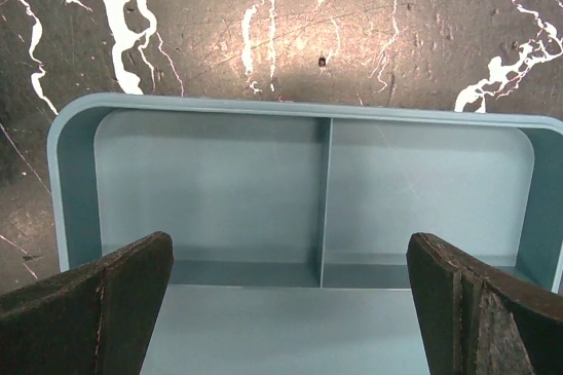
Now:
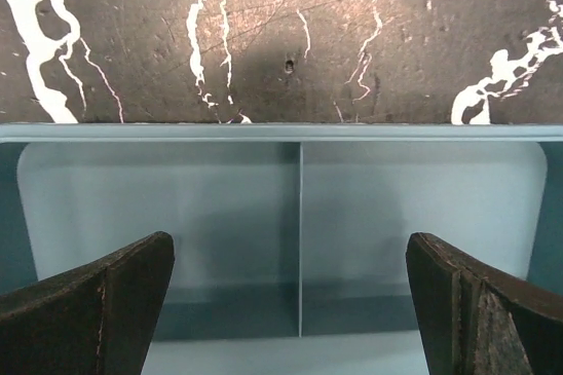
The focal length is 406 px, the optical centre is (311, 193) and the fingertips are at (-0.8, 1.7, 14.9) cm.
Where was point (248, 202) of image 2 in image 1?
[283, 174]
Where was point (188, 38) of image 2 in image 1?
[242, 35]
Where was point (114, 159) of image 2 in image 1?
[173, 132]
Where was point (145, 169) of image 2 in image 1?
[198, 140]
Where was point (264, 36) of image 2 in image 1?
[303, 37]
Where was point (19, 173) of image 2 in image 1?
[95, 141]
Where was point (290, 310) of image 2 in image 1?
[314, 271]
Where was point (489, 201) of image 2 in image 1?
[485, 183]
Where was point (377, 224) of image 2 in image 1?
[391, 197]
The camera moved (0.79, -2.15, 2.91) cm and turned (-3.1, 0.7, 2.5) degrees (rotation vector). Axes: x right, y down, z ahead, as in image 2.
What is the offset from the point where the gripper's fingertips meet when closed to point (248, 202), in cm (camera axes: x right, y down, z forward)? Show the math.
Same point in image 1: (283, 174)
Lens distortion: small
Corrected for the turn = (283, 174) rotated by (3.1, -0.7, -2.5) degrees = (277, 153)
Shift in y = 153 − 202 = -49 px
Pixels from centre = 153 − 193 = -40 px
Depth = (focal length × move down − pixels from centre × move ahead) ÷ shift = (406 × (-2.15) − (-40) × 2.91) ÷ (-49) = (-872.9 − (-116.4)) ÷ (-49) = -756.5 ÷ (-49) = 15.4 cm
Right of the camera = (x − centre x) × depth ÷ focal length = (248 − 311) × 15.4 ÷ 406 = -2.4 cm
Down from the camera = (y − centre y) × depth ÷ focal length = (202 − 193) × 15.4 ÷ 406 = 0.3 cm
Offset = (right, down, depth) − fingertips = (-2.4, 0.3, 15.4) − (-0.8, 1.7, 14.9) = (-1.6, -1.4, 0.5) cm
If I closed now, would that point be between the fingertips? maybe
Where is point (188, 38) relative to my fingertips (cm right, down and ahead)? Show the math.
Same point in image 1: (242, 35)
Lens distortion: small
Corrected for the turn = (242, 35) rotated by (3.1, -0.7, -2.5) degrees = (228, 12)
Shift in x = 228 − 188 = 40 px
Pixels from centre = 228 − 311 = -83 px
Depth = (focal length × move right − pixels from centre × move ahead) ÷ shift = (406 × 0.79 − (-83) × 2.91) ÷ 40 = (320.74 − (-241.53)) ÷ 40 = 562.27 ÷ 40 = 14.1 cm
Right of the camera = (x − centre x) × depth ÷ focal length = (188 − 311) × 14.1 ÷ 406 = -4.3 cm
Down from the camera = (y − centre y) × depth ÷ focal length = (38 − 193) × 14.1 ÷ 406 = -5.4 cm
Offset = (right, down, depth) − fingertips = (-4.3, -5.4, 14.1) − (-0.8, 1.7, 14.9) = (-3.5, -7.1, -0.8) cm
If I closed now, would that point be between the fingertips? no
